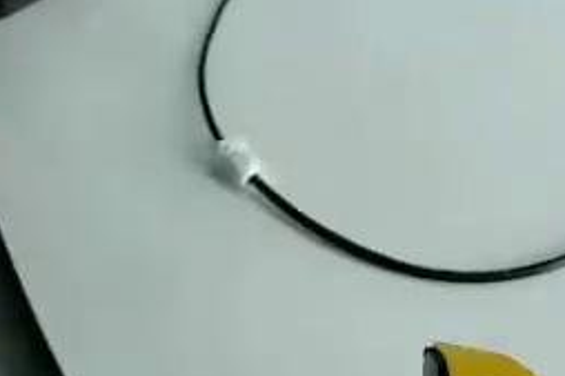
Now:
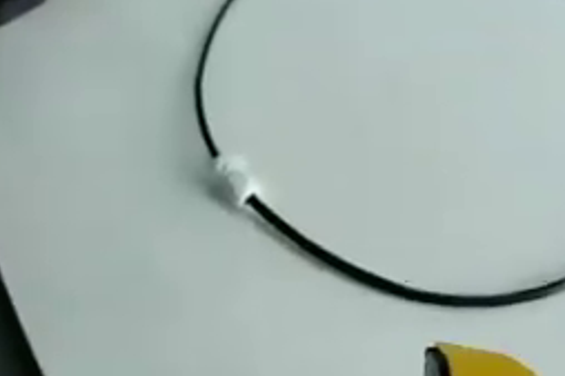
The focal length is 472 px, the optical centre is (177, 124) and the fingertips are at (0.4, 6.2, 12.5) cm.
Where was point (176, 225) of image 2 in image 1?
[180, 207]
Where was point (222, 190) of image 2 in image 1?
[224, 171]
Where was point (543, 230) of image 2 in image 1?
[537, 210]
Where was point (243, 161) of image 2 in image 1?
[245, 143]
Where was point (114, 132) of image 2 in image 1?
[119, 118]
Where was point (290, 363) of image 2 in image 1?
[293, 339]
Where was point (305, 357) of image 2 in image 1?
[308, 332]
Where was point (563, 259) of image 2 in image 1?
[558, 237]
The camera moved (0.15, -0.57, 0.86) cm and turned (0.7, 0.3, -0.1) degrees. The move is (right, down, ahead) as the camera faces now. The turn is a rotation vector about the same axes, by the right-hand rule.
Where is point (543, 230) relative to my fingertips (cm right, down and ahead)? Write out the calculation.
Same point in image 1: (537, 210)
Lens distortion: too large to triangulate
Depth ≈ 19.9 cm
Right of the camera ≈ 20.4 cm
Down from the camera ≈ 5.9 cm
From the fingertips = (right, down, depth) - fingertips = (20.4, 5.9, 19.9) - (0.4, 6.2, 12.5) = (20.0, -0.3, 7.4) cm
Would the fingertips close on that exact spot? no
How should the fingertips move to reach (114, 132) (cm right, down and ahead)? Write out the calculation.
Same point in image 1: (119, 118)
Lens distortion: small
With the camera's turn undone = (119, 118) rotated by (-0.7, -0.3, 0.1) degrees = (117, 124)
Disparity in y = 124 - 132 = -8 px, too small to triangulate
Depth ≈ 34.4 cm
Right of the camera = (x - centre x) × depth / focal length = (114 - 177) × 34.4 / 472 = -4.6 cm
Down from the camera = (y - centre y) × depth / focal length = (132 - 124) × 34.4 / 472 = 0.6 cm
From the fingertips = (right, down, depth) - fingertips = (-4.6, 0.6, 34.4) - (0.4, 6.2, 12.5) = (-5.0, -5.6, 21.9) cm
Would the fingertips close on that exact spot? no
